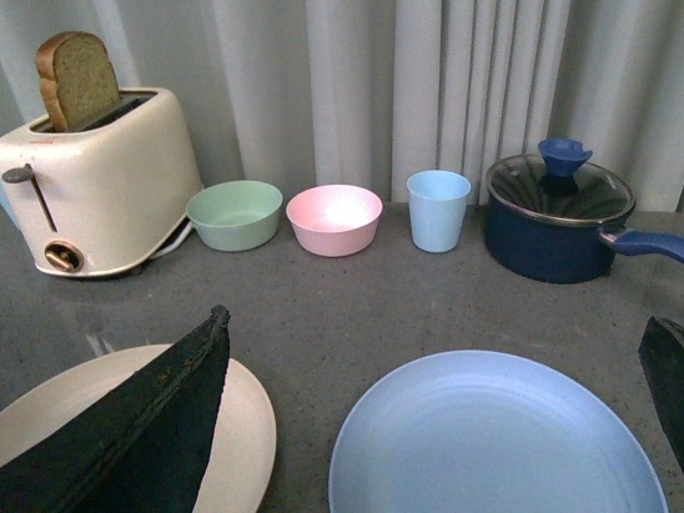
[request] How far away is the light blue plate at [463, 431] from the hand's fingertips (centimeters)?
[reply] 32.3 cm.
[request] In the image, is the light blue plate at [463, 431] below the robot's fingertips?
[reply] Yes.
